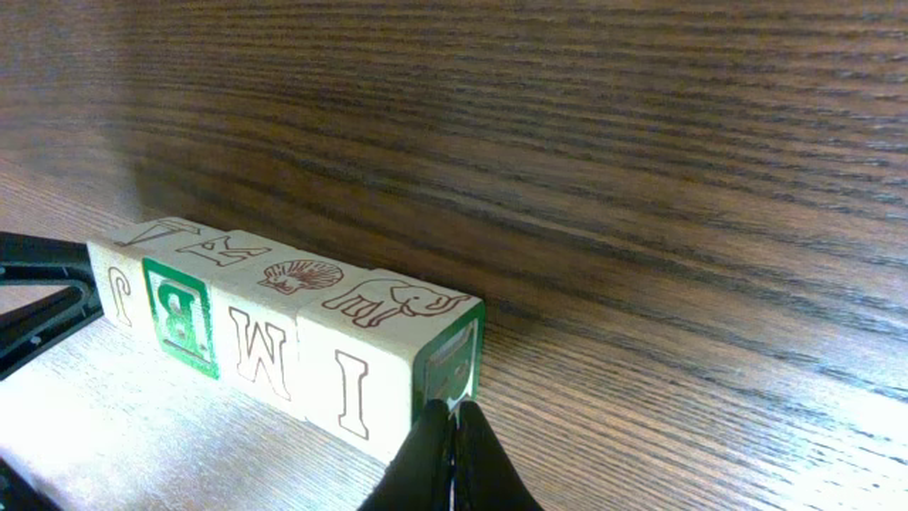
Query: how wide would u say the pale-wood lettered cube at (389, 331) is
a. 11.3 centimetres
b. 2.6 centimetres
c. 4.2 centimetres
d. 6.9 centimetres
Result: c
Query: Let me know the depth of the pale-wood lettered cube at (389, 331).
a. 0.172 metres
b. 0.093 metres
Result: b
